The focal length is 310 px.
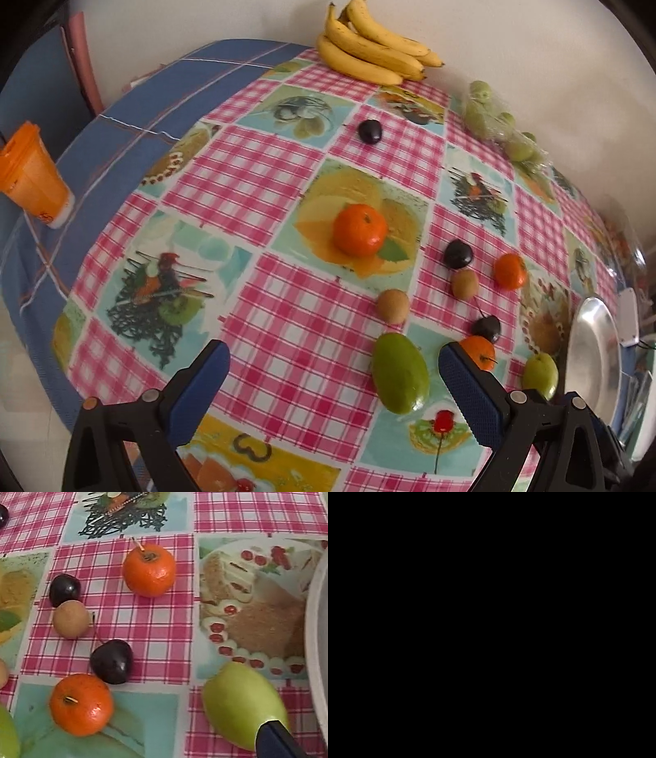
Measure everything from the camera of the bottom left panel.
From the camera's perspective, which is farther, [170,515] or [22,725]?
[170,515]

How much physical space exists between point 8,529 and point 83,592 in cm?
14.9

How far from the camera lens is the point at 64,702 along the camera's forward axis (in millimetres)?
158

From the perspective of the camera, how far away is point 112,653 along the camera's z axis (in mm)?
181

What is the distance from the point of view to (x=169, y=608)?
0.21 meters

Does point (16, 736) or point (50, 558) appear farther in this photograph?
point (50, 558)

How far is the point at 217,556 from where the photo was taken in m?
0.23

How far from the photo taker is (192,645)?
0.20 m

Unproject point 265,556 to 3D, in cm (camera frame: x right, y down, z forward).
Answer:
(7.8, -5.2, 22.0)

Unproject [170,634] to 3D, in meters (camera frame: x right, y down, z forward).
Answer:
(0.005, 0.007, 0.202)

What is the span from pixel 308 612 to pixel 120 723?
0.421ft

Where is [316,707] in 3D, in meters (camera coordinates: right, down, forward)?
(0.077, 0.039, 0.134)

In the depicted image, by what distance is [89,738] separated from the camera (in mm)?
175

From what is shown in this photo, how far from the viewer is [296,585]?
0.21 m

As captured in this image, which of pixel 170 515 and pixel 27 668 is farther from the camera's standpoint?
pixel 170 515

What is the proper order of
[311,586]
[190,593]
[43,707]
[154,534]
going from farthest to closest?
[154,534], [190,593], [43,707], [311,586]

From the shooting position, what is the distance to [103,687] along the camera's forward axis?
168mm

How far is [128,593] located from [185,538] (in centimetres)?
6.6

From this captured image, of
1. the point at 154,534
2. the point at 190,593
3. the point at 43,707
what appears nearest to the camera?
the point at 43,707

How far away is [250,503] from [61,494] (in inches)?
7.90

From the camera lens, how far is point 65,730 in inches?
6.29

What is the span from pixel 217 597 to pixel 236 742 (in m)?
0.10

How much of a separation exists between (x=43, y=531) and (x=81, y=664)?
155 mm
